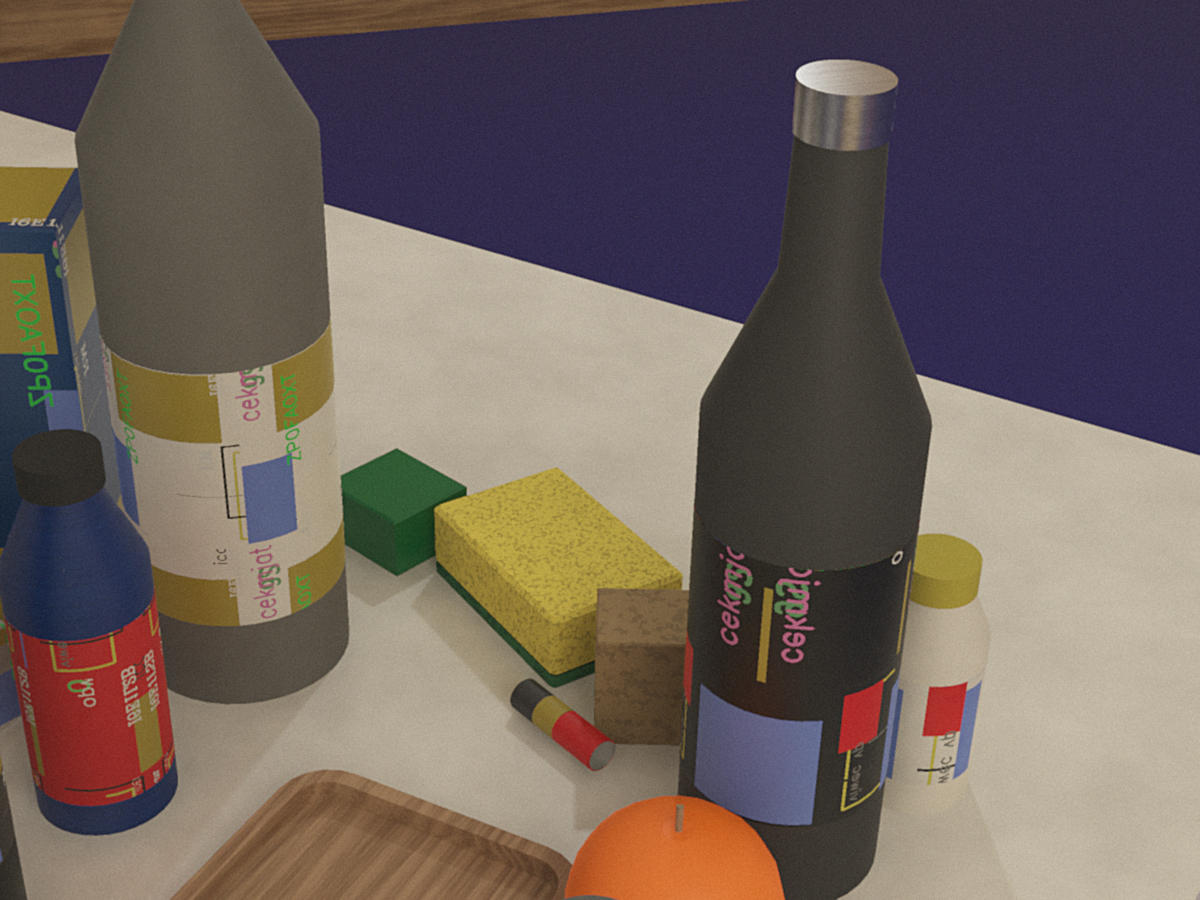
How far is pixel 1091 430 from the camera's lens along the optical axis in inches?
38.43

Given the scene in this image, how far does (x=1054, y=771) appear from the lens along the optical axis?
74.7 centimetres

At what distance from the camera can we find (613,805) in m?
0.72

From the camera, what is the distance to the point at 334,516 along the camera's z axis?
30.06 inches

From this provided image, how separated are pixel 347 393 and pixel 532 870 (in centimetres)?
37.3

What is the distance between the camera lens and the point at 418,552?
0.85 meters

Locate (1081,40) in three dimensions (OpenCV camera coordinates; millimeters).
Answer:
(891, -758, 3476)

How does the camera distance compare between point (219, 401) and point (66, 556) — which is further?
point (219, 401)

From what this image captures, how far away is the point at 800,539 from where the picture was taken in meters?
0.60

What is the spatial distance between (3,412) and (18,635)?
126 mm

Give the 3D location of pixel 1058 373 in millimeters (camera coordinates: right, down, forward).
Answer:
(582, -97, 2384)

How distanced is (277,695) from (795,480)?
11.28 inches

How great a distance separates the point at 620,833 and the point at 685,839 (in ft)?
0.07

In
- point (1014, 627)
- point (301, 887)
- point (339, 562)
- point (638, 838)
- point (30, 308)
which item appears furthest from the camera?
point (1014, 627)

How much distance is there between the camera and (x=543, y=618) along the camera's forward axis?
772mm

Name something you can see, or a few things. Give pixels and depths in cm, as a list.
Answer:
- battery [562, 724]: 74.6 cm
- block [394, 509]: 84.3 cm

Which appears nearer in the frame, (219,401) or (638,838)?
(638,838)

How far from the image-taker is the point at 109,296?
0.69 m
